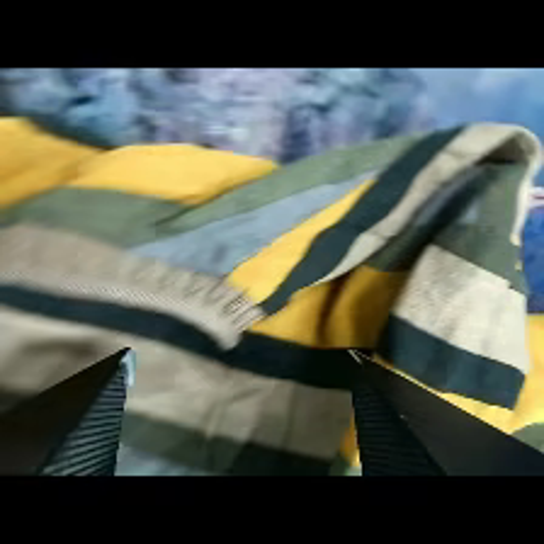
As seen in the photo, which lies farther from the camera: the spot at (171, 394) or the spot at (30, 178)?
The spot at (171, 394).
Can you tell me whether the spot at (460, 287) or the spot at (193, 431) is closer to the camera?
The spot at (460, 287).
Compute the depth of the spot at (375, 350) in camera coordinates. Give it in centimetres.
17.6 cm.
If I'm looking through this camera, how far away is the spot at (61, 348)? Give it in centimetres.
18.1 cm.
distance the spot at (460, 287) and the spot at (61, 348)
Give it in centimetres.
12.6 cm.
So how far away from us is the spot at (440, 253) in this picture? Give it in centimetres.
17.1 cm.
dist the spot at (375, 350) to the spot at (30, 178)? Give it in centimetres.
11.8 cm.
